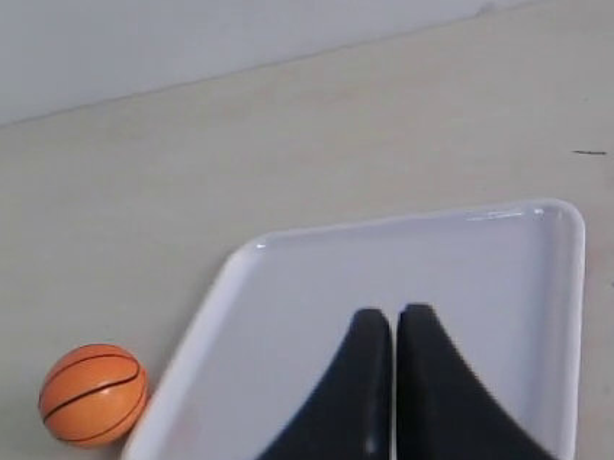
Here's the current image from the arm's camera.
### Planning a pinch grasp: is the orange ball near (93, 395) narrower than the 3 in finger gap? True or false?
true

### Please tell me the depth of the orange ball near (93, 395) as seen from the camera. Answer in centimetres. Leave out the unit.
41.1

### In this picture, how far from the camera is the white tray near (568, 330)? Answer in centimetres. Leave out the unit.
36.5

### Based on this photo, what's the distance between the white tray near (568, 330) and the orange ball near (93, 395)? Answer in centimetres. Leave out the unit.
26.7

